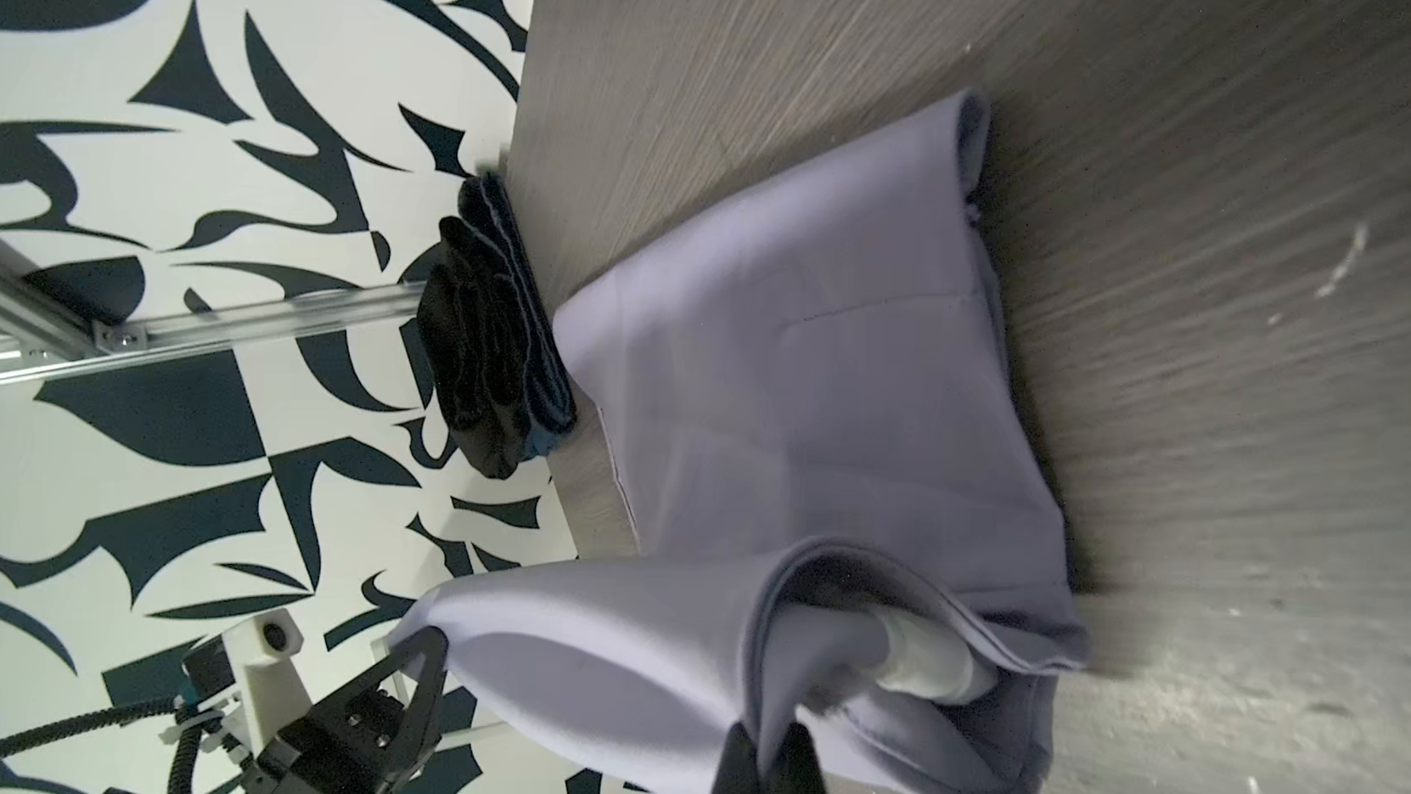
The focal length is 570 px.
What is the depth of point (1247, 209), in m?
0.107
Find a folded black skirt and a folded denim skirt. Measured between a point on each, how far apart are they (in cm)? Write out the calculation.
Folded black skirt: at (469, 354), depth ≈ 55.1 cm
Folded denim skirt: at (532, 333), depth ≈ 55.5 cm
Offset in the image plane ≈ 6.3 cm
Depth offset = 55.5 - 55.1 = 0.4 cm
Total distance = √(offset in the image plane² + depth offset²) = √(6.3² + 0.4²) = 6.3 cm
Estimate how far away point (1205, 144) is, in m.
0.110
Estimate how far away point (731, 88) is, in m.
0.229
